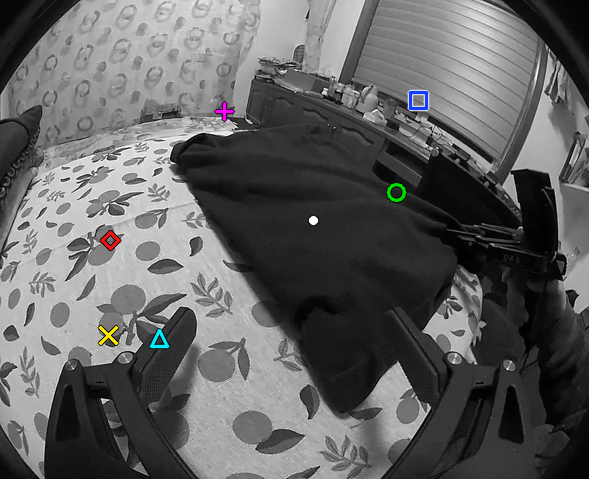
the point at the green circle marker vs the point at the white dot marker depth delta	42 mm
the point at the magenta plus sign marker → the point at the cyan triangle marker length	2171 mm
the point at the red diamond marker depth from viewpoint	147 mm
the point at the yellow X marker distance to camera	101 mm
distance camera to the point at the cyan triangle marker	78 mm
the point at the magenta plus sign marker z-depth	1747 mm
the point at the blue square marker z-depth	1160 mm
